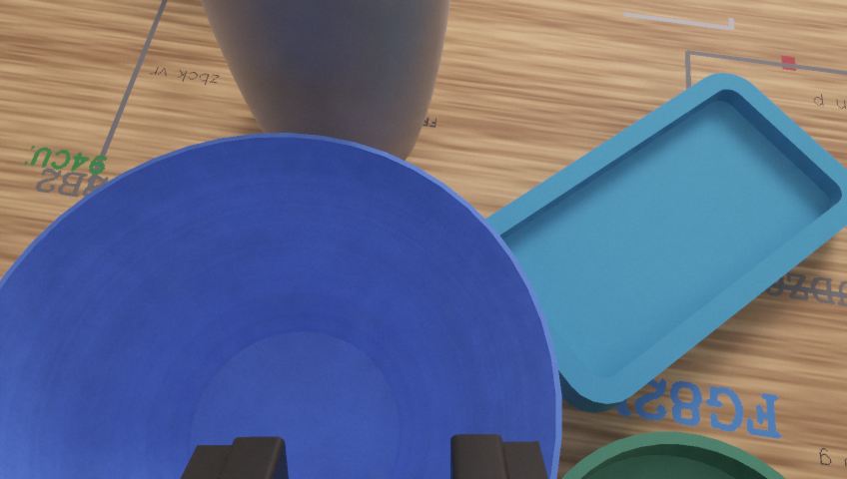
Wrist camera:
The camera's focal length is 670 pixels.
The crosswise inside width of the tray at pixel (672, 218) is 0.06 metres.
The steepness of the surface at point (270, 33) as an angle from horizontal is 89 degrees.
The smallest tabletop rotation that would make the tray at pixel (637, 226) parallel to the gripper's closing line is 35 degrees.
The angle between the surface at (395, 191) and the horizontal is 68 degrees.
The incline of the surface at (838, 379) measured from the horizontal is 0 degrees.
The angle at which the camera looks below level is 65 degrees.
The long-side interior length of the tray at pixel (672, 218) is 0.13 metres.
